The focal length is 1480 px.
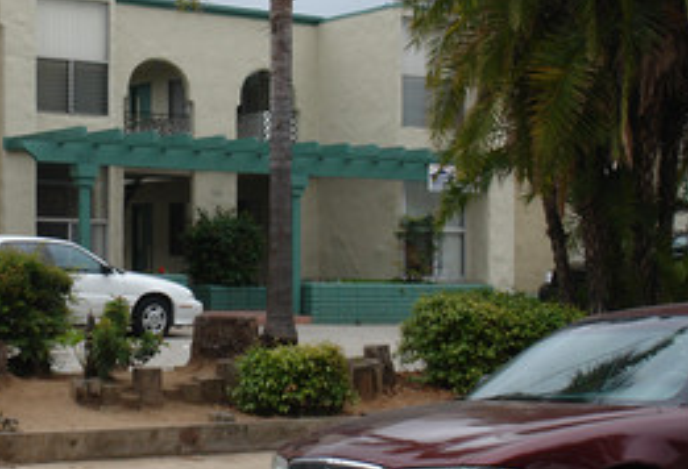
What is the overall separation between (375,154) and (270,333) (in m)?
16.8

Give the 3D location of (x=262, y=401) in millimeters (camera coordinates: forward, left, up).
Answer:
(12200, 675, -1372)

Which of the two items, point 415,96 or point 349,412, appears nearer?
point 349,412

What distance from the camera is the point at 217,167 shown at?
28491mm

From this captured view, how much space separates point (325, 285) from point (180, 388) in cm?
1634

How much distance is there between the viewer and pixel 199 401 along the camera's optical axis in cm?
1261

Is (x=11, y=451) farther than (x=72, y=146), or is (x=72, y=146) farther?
(x=72, y=146)

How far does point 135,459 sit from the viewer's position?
1095cm

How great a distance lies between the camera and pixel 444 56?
1512cm

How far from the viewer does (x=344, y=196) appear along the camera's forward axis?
33253 mm

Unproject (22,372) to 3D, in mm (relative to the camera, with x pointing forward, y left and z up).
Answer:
(12955, 2838, -1224)

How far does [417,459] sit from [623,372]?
4.88 ft

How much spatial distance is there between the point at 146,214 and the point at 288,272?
19925mm

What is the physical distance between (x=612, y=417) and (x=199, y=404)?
6.14 metres

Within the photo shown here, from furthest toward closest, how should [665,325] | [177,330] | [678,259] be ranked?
[177,330] > [678,259] > [665,325]

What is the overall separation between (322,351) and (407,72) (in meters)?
20.3

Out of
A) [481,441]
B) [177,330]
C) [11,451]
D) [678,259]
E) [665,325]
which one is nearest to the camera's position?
[481,441]

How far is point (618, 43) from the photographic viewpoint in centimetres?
1396

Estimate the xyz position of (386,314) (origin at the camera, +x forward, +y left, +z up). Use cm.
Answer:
(2964, -82, -159)

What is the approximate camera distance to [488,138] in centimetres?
1540

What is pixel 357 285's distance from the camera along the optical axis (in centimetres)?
2935

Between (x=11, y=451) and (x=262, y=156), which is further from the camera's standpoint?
(x=262, y=156)

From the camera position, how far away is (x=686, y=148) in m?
17.1
